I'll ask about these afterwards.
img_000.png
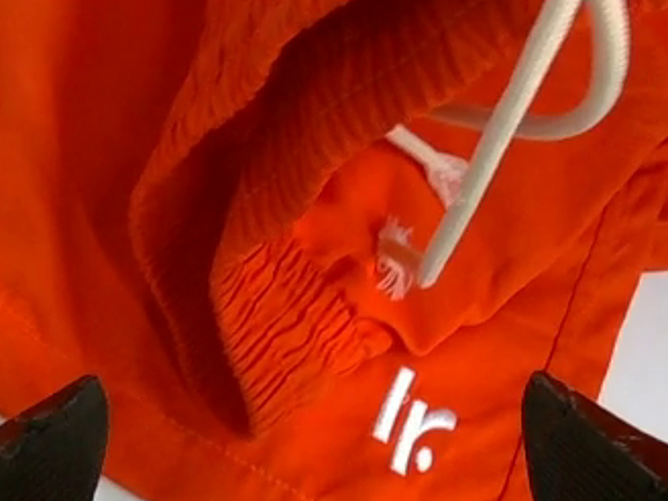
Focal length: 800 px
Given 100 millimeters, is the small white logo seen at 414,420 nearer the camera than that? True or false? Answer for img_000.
False.
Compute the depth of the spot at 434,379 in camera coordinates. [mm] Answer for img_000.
261 millimeters.
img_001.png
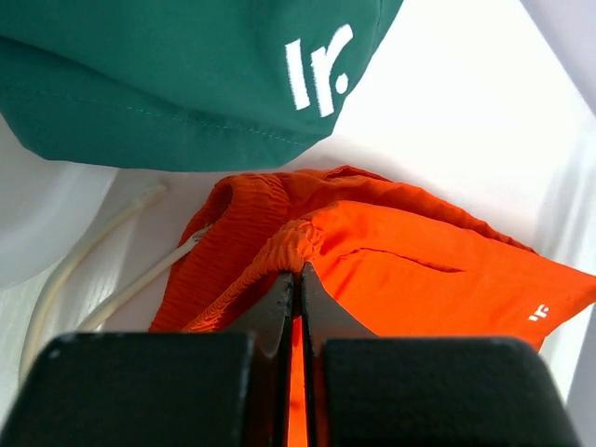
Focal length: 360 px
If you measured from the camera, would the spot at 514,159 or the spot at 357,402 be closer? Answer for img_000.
The spot at 357,402.
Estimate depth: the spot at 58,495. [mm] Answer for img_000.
124 millimeters.
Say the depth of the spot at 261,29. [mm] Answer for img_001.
104 millimeters.
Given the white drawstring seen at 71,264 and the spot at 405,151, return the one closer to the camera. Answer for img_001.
The white drawstring seen at 71,264.
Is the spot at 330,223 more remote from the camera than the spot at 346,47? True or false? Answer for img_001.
True.
